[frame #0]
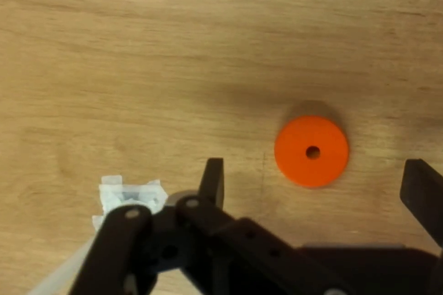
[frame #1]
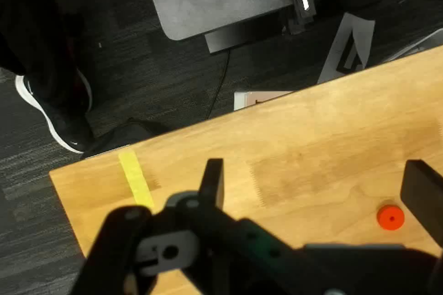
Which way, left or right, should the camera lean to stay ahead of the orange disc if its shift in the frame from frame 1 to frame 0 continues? left
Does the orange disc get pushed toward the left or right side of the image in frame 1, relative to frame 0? right
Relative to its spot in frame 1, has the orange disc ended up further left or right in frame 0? left
